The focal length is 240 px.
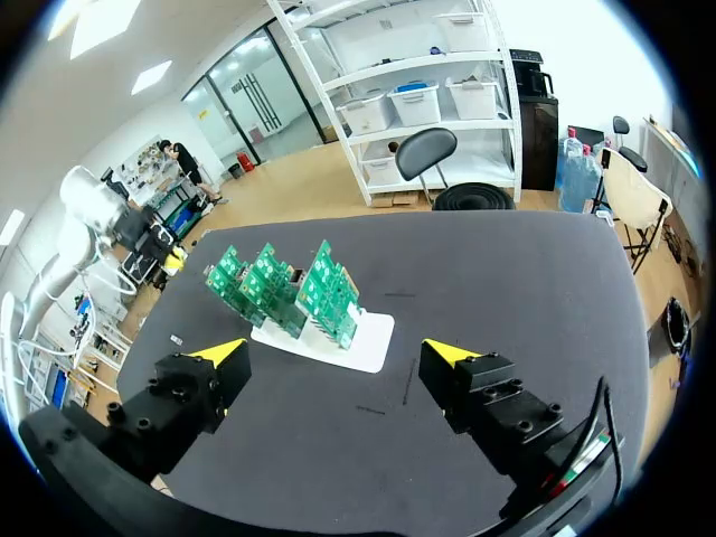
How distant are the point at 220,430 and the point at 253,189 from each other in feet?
11.315

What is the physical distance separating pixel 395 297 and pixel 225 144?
16.540 ft

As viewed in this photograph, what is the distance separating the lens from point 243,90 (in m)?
2.889

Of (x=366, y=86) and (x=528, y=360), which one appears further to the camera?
(x=366, y=86)

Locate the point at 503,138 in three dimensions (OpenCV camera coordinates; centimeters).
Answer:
(117.9, -90.3, 125.9)

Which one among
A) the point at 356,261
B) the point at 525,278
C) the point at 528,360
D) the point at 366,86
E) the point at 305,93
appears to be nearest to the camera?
the point at 528,360

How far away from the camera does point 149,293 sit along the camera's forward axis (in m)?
2.387

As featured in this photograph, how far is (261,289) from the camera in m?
0.242

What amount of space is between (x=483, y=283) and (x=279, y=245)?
41.9 cm

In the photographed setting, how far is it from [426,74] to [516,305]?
5.624 ft

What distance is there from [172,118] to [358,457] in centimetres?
540.5

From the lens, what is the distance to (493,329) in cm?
23.1

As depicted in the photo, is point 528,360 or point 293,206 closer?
point 528,360

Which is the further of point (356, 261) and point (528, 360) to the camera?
point (356, 261)

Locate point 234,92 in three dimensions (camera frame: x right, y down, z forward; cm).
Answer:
(-185.2, -287.9, 294.1)

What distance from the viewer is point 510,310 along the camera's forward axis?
23.4cm

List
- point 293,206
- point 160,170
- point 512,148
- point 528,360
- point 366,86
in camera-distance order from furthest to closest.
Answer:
point 160,170 > point 293,206 > point 366,86 > point 512,148 > point 528,360

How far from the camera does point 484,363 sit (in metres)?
0.069

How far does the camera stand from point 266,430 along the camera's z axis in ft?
0.804

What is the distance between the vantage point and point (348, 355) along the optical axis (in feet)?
0.925

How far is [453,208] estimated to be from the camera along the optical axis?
73.9 cm

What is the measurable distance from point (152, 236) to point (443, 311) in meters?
0.550

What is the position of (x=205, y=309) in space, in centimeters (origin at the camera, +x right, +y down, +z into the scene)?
(-32.0, 11.2, 47.4)
